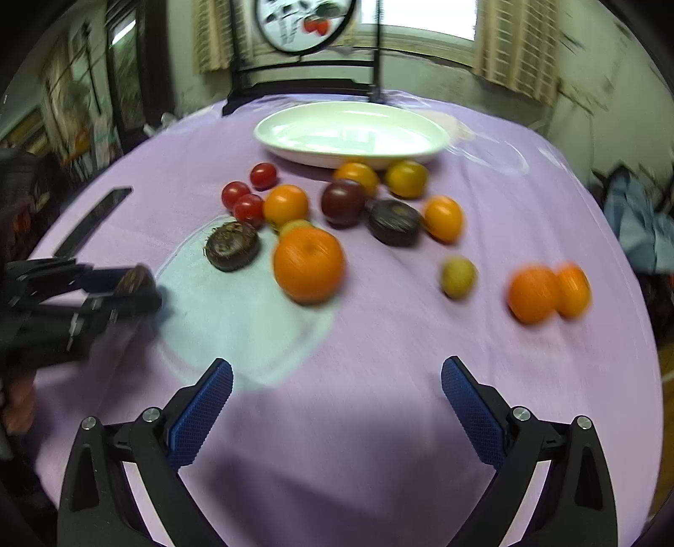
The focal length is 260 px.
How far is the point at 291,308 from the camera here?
0.164 meters

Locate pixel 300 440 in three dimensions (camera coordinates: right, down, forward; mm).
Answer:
(-19, 79, 115)

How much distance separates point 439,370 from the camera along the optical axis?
13.7 cm

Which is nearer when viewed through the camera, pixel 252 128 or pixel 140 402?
pixel 140 402

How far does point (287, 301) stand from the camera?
0.167 m

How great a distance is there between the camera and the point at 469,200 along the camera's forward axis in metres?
0.237

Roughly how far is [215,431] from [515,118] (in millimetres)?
1297

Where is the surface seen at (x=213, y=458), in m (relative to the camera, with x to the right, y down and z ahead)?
(-0.067, 0.092, 0.106)

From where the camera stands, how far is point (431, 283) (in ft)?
0.576

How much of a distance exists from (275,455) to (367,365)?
7.1 centimetres

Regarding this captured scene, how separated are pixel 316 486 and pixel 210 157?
1.293ft

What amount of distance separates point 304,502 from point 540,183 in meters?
0.437

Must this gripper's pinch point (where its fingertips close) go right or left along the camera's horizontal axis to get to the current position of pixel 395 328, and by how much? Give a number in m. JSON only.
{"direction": "right", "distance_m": 0.034}

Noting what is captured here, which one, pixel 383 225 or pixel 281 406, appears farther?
pixel 383 225

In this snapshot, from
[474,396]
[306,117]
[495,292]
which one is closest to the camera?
[474,396]

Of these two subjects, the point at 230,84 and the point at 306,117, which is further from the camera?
the point at 230,84

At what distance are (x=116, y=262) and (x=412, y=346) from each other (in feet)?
0.923

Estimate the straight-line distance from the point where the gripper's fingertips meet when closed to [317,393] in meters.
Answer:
0.024

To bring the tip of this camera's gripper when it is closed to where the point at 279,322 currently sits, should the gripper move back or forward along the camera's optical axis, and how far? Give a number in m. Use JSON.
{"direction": "forward", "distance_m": 0.029}

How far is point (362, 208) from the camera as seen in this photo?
0.637 feet

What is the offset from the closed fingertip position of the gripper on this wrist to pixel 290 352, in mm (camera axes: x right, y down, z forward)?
(-29, 2, 17)

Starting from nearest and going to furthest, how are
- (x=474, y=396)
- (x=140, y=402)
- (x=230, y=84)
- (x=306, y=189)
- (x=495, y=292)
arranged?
(x=474, y=396), (x=140, y=402), (x=495, y=292), (x=306, y=189), (x=230, y=84)

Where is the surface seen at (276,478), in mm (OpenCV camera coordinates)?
(-31, 97, 102)

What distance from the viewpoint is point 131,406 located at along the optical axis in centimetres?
11.5

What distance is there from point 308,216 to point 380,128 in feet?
0.855

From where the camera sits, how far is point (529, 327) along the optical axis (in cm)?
14.9

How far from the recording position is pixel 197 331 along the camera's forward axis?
152 mm
